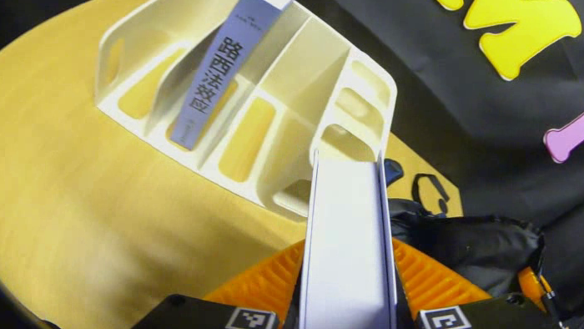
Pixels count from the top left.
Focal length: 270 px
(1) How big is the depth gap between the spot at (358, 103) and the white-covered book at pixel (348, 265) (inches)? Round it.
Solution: Approx. 9 in
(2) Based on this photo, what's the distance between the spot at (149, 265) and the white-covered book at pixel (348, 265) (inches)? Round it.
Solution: Approx. 10 in
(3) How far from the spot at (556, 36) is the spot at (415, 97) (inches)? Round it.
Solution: Approx. 17 in
